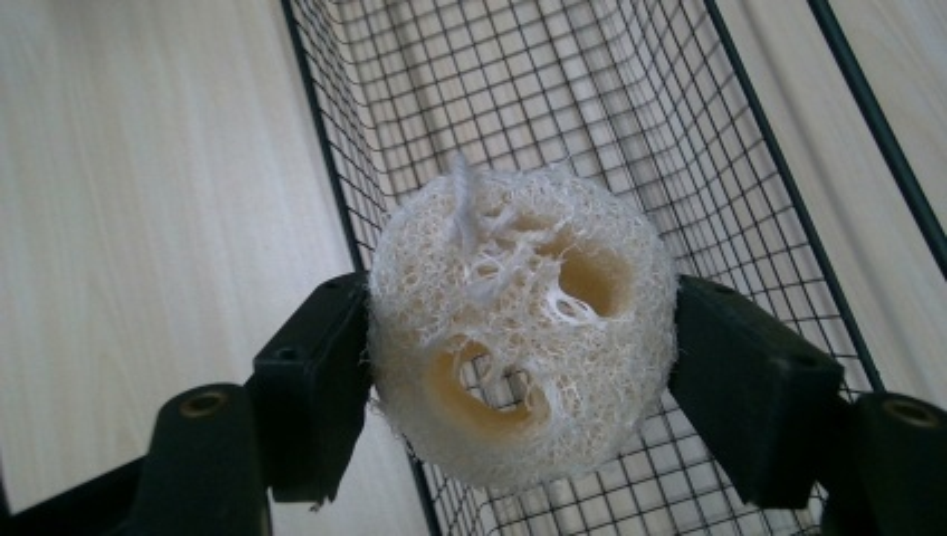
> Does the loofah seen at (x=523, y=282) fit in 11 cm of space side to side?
yes
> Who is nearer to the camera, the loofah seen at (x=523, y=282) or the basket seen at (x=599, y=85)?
loofah
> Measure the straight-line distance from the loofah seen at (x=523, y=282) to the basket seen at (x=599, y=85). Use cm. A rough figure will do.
21
